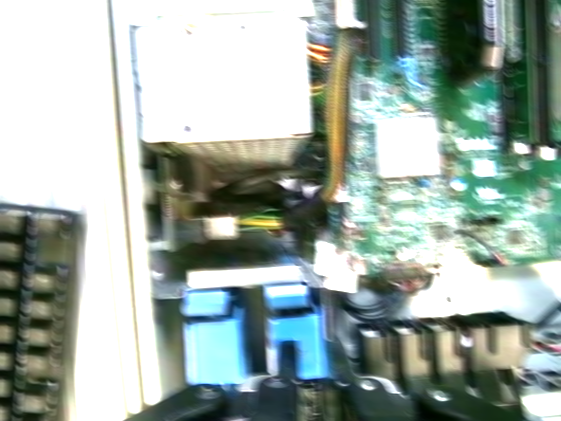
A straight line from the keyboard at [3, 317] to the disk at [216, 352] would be 21 cm long.
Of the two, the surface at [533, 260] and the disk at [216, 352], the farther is the surface at [533, 260].
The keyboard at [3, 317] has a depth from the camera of 29 cm.
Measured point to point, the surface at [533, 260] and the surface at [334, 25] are 23 cm apart.
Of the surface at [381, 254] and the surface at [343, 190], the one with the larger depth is the surface at [381, 254].
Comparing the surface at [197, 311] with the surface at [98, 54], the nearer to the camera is the surface at [197, 311].
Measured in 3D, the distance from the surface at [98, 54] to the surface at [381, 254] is 26 cm.
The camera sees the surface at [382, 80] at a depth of 31 cm.
